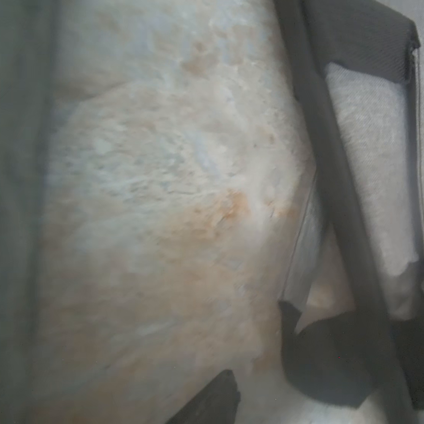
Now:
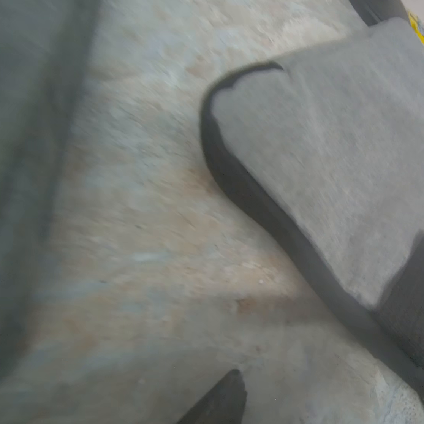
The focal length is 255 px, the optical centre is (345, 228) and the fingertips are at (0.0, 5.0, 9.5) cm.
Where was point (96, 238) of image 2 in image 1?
[94, 317]
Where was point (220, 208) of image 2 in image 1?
[230, 251]
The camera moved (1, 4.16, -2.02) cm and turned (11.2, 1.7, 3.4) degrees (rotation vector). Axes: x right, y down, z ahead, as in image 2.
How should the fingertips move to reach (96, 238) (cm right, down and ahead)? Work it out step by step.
Match in image 1: (94, 317)
Lens distortion: small
Without the rotation = (94, 317) rotated by (-11.2, -1.7, -3.4) degrees = (59, 400)
Parallax in y = 400 - 238 = 162 px
Pixels from centre = 400 - 228 = 172 px
Depth = (focal length · move down - pixels from centre · move ahead) / parallax = (255 · 4.16 - 172 · (-2.02)) / 162 = (1060.8 - (-347.44)) / 162 = 1408.24 / 162 = 8.7 cm
Right of the camera = (x - centre x) · depth / focal length = (96 - 345) · 8.7 / 255 = -8.5 cm
Down from the camera = (y - centre y) · depth / focal length = (238 - 228) · 8.7 / 255 = 0.3 cm
Offset = (right, down, depth) - fingertips = (-8.5, 0.3, 8.7) - (0.0, 5.0, 9.5) = (-8.5, -4.7, -0.8) cm
Between the fingers? no
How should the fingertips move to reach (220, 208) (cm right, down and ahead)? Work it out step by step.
Match in image 1: (230, 251)
Lens distortion: small
Without the rotation = (230, 251) rotated by (-11.2, -1.7, -3.4) degrees = (219, 311)
Parallax in y = 311 - 208 = 103 px
Pixels from centre = 311 - 228 = 83 px
Depth = (focal length · move down - pixels from centre · move ahead) / parallax = (255 · 4.16 - 83 · (-2.02)) / 103 = (1060.8 - (-167.66)) / 103 = 1228.46 / 103 = 11.9 cm
Right of the camera = (x - centre x) · depth / focal length = (220 - 345) · 11.9 / 255 = -5.8 cm
Down from the camera = (y - centre y) · depth / focal length = (208 - 228) · 11.9 / 255 = -0.9 cm
Offset = (right, down, depth) - fingertips = (-5.8, -0.9, 11.9) - (0.0, 5.0, 9.5) = (-5.8, -5.9, 2.4) cm
Between the fingers? no
